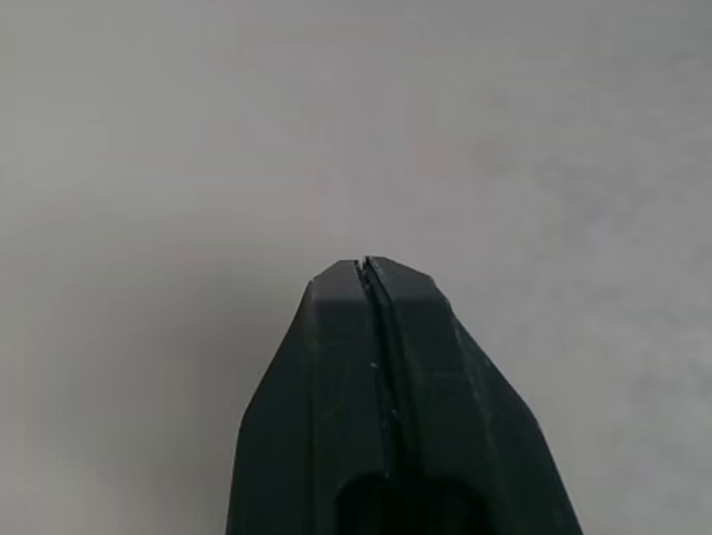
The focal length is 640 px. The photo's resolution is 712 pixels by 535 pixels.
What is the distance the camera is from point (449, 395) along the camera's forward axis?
0.066 m

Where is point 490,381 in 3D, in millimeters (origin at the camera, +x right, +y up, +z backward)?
(14, -12, -69)

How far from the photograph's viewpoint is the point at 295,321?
79mm

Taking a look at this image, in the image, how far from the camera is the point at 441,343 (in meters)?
0.071

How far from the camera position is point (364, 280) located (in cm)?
8.8

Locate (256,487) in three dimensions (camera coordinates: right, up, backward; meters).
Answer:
(-0.009, -0.020, -0.060)

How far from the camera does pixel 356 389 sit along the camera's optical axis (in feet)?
0.216

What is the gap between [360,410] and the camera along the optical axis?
64mm

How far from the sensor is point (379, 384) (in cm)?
6.8

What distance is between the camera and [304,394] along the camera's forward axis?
6.7 centimetres

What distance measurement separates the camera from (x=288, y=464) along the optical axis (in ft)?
0.201
